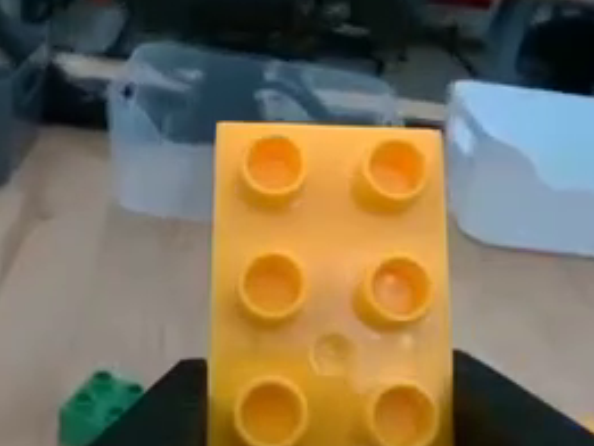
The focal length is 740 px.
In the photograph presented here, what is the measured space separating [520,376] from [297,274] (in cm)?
33.1

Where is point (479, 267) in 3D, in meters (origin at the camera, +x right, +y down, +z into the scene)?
(0.117, 0.030, 0.492)

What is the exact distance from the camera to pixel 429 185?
0.340 ft

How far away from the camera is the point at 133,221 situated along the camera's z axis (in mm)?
461

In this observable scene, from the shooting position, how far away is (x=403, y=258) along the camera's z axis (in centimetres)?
9.6

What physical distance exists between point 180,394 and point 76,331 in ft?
0.938

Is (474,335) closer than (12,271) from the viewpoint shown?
No

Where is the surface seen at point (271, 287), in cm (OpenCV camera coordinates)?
(-0.3, 0.9, 9.6)

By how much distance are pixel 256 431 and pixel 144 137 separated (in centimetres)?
37.9

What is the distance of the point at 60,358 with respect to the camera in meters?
0.338

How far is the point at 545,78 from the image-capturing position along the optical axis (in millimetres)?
2710

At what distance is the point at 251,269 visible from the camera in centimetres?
9.5

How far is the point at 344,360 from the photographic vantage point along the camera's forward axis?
93mm

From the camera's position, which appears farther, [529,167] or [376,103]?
[376,103]

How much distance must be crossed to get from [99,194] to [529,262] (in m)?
0.291

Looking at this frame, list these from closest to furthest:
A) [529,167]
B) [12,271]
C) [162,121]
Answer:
[12,271]
[529,167]
[162,121]

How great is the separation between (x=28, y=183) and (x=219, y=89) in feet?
0.574

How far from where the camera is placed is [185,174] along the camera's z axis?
0.455 metres

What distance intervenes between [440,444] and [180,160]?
378 mm

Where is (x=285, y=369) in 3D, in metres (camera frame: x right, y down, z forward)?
(-0.002, 0.018, 0.092)

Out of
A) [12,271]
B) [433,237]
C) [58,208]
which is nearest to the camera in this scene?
[433,237]

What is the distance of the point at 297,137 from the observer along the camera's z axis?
102 mm
